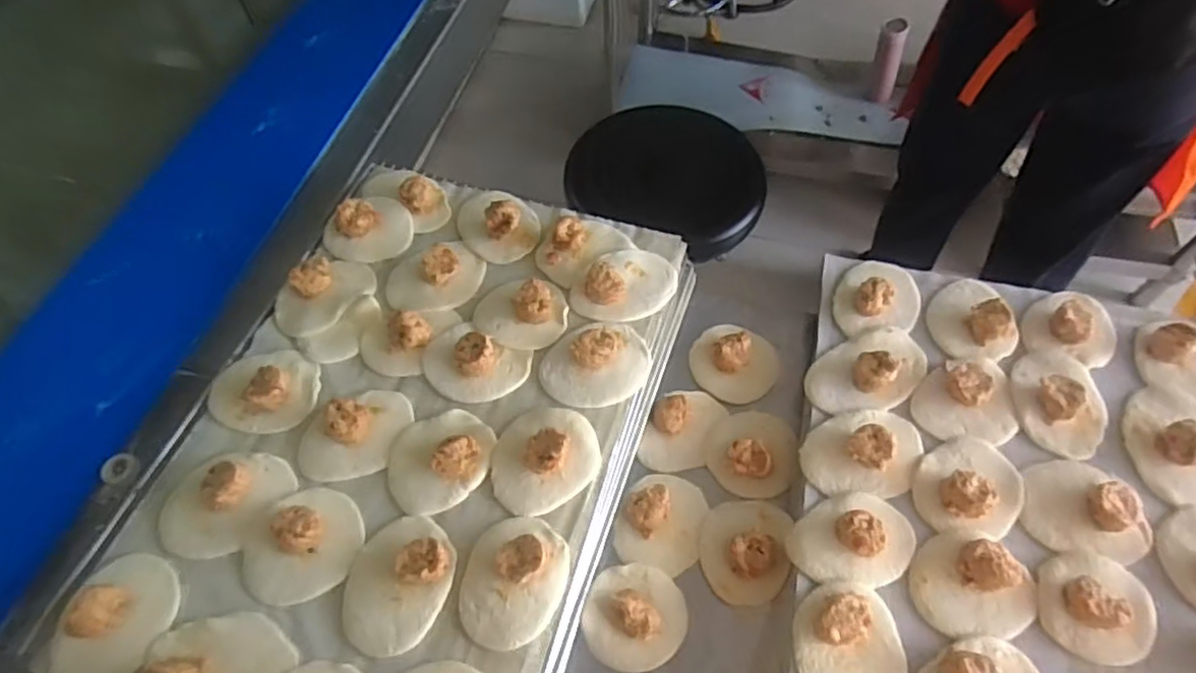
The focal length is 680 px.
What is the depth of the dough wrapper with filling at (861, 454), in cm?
63.1
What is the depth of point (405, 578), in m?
0.552
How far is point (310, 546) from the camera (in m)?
0.561
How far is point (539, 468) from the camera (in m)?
0.590
